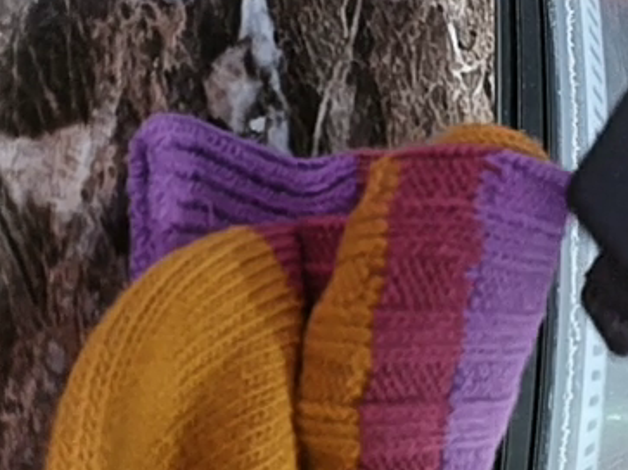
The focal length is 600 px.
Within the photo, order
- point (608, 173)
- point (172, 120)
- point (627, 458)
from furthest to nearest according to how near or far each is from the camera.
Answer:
1. point (627, 458)
2. point (172, 120)
3. point (608, 173)

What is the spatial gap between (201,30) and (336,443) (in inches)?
2.51

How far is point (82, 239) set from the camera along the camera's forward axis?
73 millimetres

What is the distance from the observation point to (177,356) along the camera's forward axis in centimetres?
6.5

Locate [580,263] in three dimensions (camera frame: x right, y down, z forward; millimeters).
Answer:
(102, 11, 213)

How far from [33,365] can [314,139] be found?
6.3 cm

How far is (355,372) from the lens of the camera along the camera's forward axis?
0.07 meters

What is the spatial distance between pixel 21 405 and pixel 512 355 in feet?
0.20

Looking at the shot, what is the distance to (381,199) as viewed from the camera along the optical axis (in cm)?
6.8

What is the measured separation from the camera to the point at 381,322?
6.7 cm

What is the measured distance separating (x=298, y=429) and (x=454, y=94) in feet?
0.35

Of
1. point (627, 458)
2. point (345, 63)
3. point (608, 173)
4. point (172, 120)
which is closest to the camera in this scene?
point (608, 173)

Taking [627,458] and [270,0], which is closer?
[270,0]

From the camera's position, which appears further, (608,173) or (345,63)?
(345,63)

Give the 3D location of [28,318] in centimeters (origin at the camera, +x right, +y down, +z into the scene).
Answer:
(-3.5, 1.0, 6.7)

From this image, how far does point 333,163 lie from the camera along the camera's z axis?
0.316 ft

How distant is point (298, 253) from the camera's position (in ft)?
0.25

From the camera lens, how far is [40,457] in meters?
0.07

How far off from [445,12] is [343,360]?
11.5cm

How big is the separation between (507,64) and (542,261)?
0.12 meters

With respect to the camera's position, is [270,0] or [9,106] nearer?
[9,106]

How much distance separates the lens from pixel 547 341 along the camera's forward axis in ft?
0.64

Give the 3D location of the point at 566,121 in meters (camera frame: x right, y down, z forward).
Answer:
(0.098, -0.045, 0.215)
